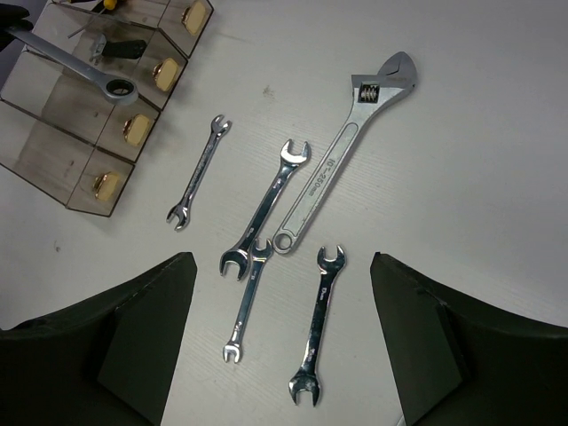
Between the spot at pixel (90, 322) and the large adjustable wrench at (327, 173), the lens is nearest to the spot at pixel (90, 322).
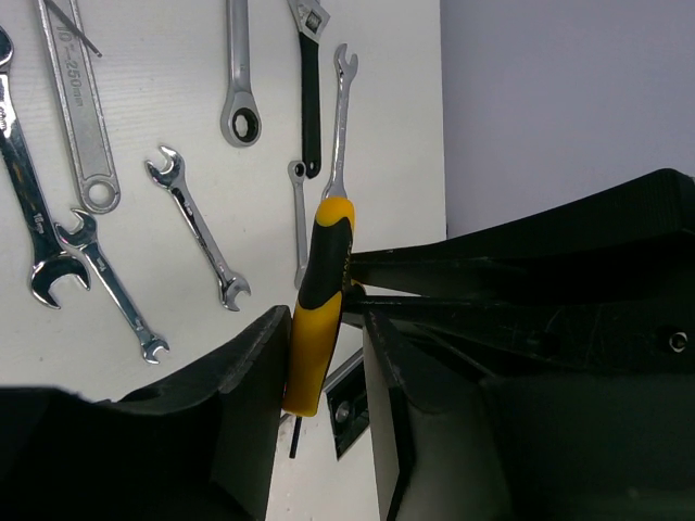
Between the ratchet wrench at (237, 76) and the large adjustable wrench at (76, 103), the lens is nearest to the large adjustable wrench.
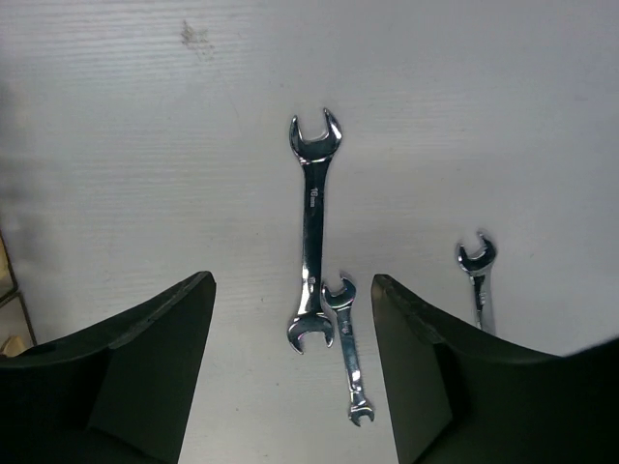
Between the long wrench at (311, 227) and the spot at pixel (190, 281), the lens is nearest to the spot at pixel (190, 281).
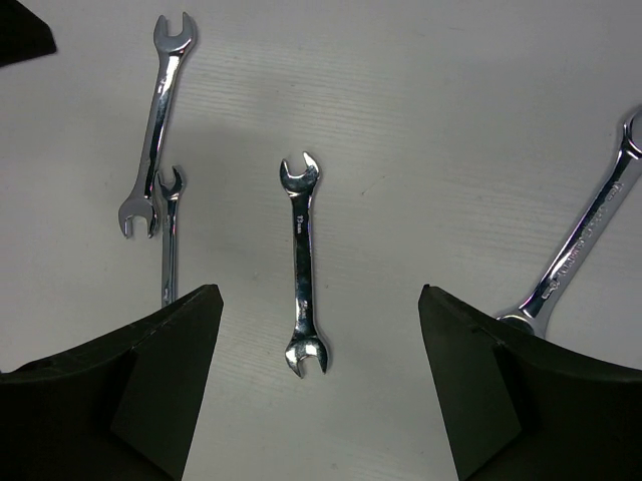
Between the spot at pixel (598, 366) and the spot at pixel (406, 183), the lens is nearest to the spot at pixel (598, 366).
